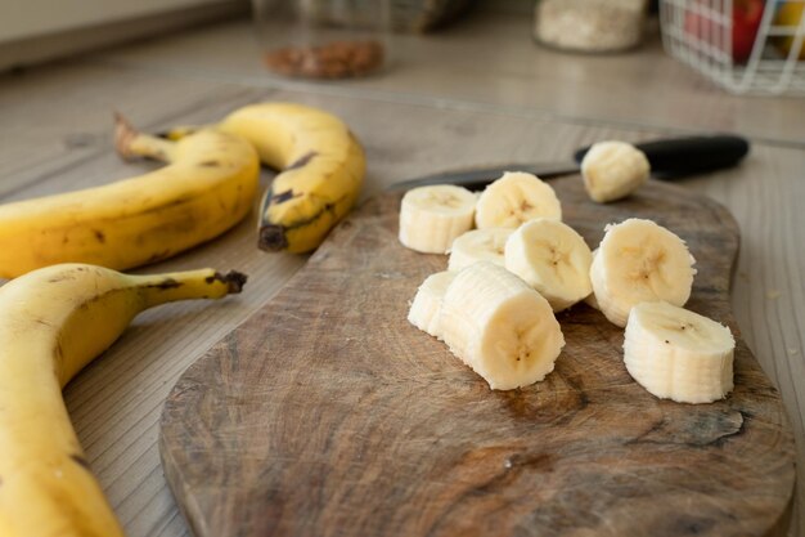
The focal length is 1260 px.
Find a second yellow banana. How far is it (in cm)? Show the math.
Location: (302, 171)
Endpoints: (274, 102), (323, 238)
Size in pixels = sqrt((323 - 274)^2 + (238 - 102)^2) = 145 px
True size ≈ 6.2 cm
Distance from the camera = focal length * true size / size in pixels = 1260 * 6.2 / 145 = 53.9 cm
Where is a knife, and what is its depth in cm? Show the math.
Location: (656, 152)
Endpoints: (391, 186), (749, 147)
Size in pixels = sqrt((749 - 391)^2 + (186 - 147)^2) = 360 px
True size ≈ 17.0 cm
Distance from the camera = focal length * true size / size in pixels = 1260 * 17.0 / 360 = 59.5 cm
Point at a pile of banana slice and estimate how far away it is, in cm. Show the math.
Location: (554, 278)
Endpoints: (400, 229), (732, 345)
Size in pixels = sqrt((732 - 400)^2 + (345 - 229)^2) = 352 px
True size ≈ 12.4 cm
Distance from the camera = focal length * true size / size in pixels = 1260 * 12.4 / 352 = 44.4 cm
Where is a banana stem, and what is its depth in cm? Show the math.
Location: (140, 143)
Endpoints: (115, 131), (172, 157)
Size in pixels = sqrt((172 - 115)^2 + (157 - 131)^2) = 63 px
True size ≈ 3.0 cm
Distance from the camera = focal length * true size / size in pixels = 1260 * 3.0 / 63 = 60.0 cm
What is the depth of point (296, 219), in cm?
50.0
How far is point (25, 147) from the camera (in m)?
0.63
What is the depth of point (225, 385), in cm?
41.3
